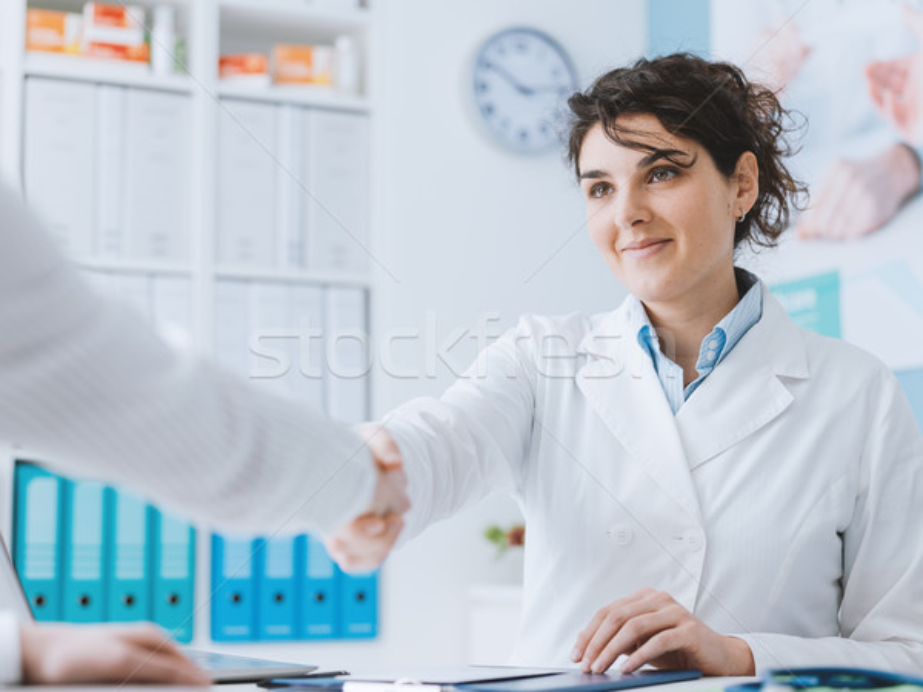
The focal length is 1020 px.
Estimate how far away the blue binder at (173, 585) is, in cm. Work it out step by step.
Endpoints: (177, 517), (175, 639)
Physical size ≈ 28.1 cm
Size in the image = √((177 − 175)² + (639 − 517)²) = 122 px
Depth = focal length × physical size / size in the image = 1020 × 28.1 / 122 = 234.9 cm
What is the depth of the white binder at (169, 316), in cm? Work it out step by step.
Endpoints: (173, 276), (174, 346)
Physical size ≈ 16.9 cm
Size in the image = √((174 − 173)² + (346 − 276)²) = 70 px
Depth = focal length × physical size / size in the image = 1020 × 16.9 / 70 = 246.3 cm
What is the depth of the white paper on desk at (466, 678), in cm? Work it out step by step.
Endpoints: (341, 685), (564, 671)
Physical size ≈ 21.6 cm
Size in the image = √((564 − 341)² + (685 − 671)²) = 223 px
Depth = focal length × physical size / size in the image = 1020 × 21.6 / 223 = 98.8 cm
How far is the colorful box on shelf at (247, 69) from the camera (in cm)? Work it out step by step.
Endpoints: (218, 69), (268, 69)
Physical size ≈ 12.9 cm
Size in the image = 268 − 218 = 50 px
Depth = focal length × physical size / size in the image = 1020 × 12.9 / 50 = 263.2 cm
